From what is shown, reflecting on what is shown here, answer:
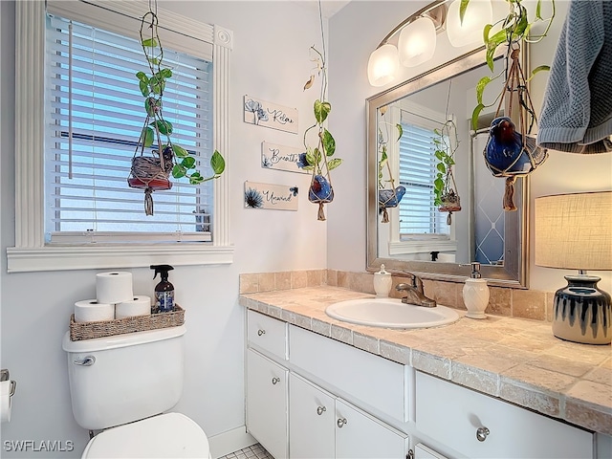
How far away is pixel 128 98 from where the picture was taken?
1.54 metres

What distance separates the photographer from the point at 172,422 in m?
1.23

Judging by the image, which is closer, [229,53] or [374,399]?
[374,399]

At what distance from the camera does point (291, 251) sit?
2.01 metres

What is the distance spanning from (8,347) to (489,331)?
172 cm

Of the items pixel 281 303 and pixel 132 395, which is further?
pixel 281 303

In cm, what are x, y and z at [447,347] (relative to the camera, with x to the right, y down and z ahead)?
(39, 32, 94)

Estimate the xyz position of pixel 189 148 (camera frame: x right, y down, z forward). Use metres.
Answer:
(-0.58, -0.40, 1.72)

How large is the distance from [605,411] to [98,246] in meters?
1.64

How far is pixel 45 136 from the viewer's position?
54.0 inches

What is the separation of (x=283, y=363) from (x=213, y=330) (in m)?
0.45

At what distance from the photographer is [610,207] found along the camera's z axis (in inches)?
36.1

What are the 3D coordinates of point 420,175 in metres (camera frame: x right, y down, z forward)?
(0.54, -0.26, 1.63)

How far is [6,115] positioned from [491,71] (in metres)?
1.84

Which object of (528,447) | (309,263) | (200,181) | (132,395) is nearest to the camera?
(528,447)

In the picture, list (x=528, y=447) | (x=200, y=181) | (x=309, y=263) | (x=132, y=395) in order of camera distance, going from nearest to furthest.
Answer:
(x=528, y=447), (x=132, y=395), (x=200, y=181), (x=309, y=263)

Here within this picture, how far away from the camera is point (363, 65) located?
1913 millimetres

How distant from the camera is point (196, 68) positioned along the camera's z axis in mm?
1744

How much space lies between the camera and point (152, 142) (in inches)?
57.1

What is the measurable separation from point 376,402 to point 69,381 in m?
1.16

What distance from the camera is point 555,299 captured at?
1034mm

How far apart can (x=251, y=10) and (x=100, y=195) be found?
1268 mm

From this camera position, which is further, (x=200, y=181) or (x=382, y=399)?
(x=200, y=181)
